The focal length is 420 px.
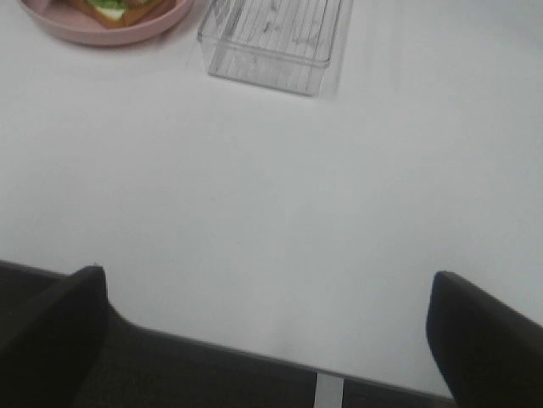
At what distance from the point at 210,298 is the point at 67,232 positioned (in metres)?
0.129

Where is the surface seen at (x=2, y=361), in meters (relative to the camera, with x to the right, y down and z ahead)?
(-0.046, 0.030, 0.074)

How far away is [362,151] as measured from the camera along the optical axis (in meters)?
0.409

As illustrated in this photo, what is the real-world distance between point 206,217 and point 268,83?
6.35 inches

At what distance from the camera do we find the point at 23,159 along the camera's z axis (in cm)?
37.6

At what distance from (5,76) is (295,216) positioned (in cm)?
31.7

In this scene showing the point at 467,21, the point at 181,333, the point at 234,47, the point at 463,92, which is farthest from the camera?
the point at 467,21

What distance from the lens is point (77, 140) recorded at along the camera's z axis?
39.0cm

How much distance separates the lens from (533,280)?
0.355 metres

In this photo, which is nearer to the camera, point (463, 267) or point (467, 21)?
point (463, 267)

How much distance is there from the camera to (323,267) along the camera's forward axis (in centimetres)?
34.7

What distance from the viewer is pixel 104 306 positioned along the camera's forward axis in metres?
0.118

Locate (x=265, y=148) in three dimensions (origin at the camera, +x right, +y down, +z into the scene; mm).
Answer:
(-6, -38, 403)

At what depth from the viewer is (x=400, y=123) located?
1.414 ft

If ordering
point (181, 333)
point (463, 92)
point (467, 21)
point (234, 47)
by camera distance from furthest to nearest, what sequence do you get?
1. point (467, 21)
2. point (463, 92)
3. point (234, 47)
4. point (181, 333)

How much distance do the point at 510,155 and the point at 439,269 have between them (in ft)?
0.502

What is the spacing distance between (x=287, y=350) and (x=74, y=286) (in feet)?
0.786

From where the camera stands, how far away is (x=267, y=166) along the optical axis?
39.3 centimetres

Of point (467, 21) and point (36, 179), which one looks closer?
point (36, 179)

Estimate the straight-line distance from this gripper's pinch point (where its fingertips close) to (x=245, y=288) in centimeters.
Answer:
21.8

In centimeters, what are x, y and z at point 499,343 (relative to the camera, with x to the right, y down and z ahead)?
(4.8, 3.3, 9.0)

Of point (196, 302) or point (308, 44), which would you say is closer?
point (196, 302)

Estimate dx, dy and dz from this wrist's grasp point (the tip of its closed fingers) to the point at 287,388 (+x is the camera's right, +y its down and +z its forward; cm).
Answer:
(1.1, 11.0, 18.4)

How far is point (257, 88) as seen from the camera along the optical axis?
441 millimetres

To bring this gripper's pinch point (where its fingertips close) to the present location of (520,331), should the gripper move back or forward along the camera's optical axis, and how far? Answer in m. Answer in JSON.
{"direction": "back", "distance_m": 0.033}

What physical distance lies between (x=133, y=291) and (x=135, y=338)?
0.035 meters

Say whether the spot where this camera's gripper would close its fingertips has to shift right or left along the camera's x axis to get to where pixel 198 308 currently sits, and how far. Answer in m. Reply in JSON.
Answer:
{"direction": "left", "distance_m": 0.056}
